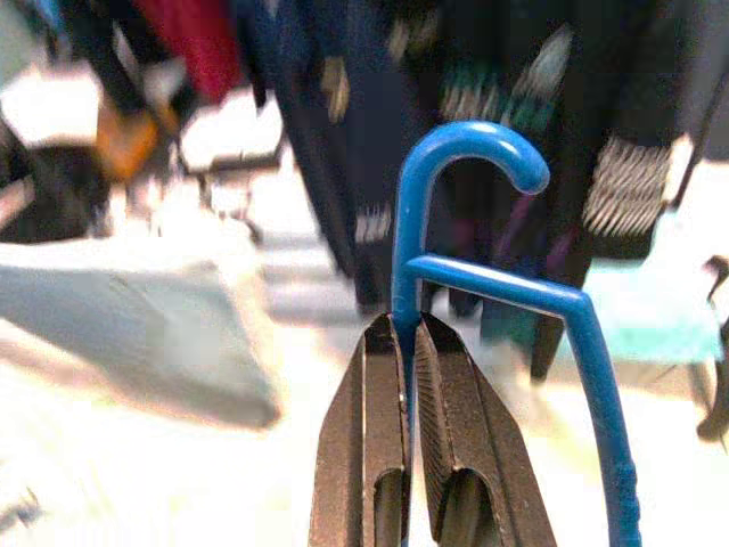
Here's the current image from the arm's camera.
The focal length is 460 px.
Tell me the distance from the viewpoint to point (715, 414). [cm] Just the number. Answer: 78.9
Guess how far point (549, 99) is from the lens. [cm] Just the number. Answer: 41.5
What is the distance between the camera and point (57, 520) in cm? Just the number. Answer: 90.6
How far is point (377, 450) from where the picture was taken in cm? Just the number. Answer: 6.9
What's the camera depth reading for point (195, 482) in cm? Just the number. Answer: 89.5
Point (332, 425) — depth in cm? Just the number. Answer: 8.2
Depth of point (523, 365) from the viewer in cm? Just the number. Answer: 89.8
